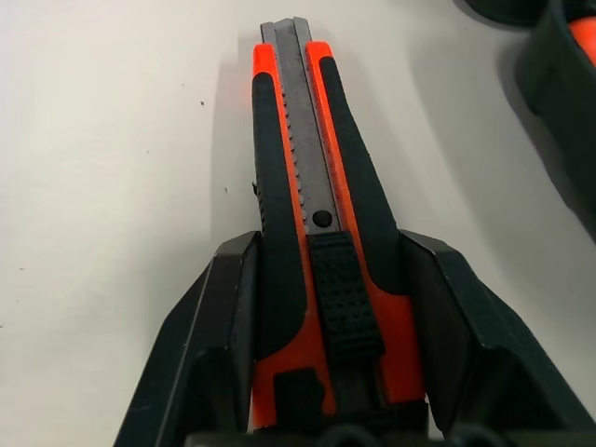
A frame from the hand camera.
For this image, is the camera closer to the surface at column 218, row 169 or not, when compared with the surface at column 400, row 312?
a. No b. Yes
a
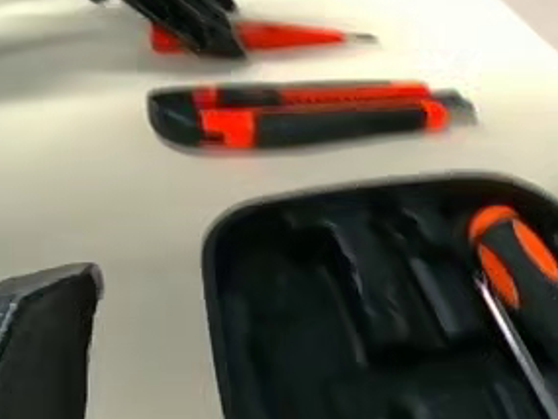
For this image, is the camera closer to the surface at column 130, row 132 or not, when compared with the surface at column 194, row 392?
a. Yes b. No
b
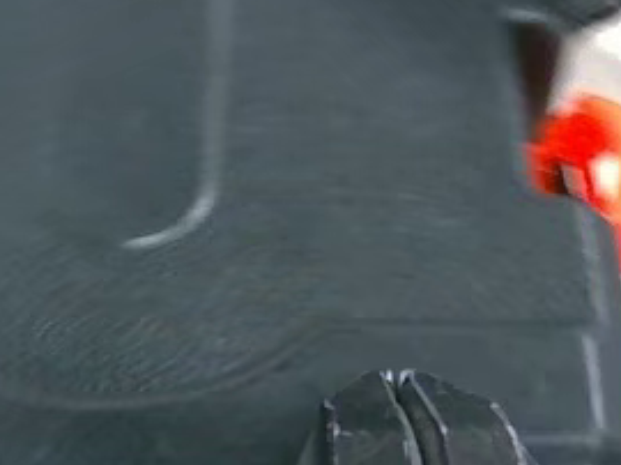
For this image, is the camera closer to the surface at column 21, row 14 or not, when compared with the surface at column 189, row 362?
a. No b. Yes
a
